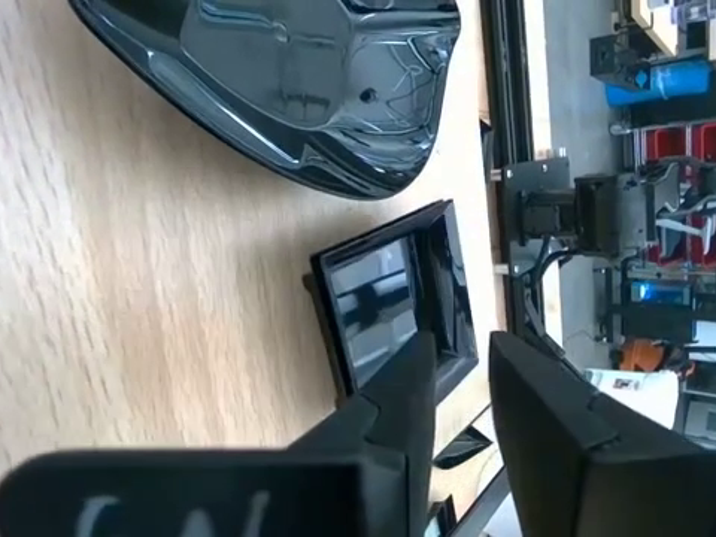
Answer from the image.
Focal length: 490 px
1. In your own frame, how far and which ways do you need to move to touch the large glossy black plate near <299, 82>? Use a full sentence.
The gripper-frame move from the fingertips to the large glossy black plate near <299, 82> is 3.6cm left, 5.9cm up and 1.4cm forward.
2. Which way to the small square plate near <394, 299> from the tool tip, left or right? Use a full sentence.
Aligning the TCP with the small square plate near <394, 299> requires a shift to the left.
3. After a 10cm push forward along its pointing axis, is the end effector still shy of the small square plate near <394, 299>? Return a boolean.
false
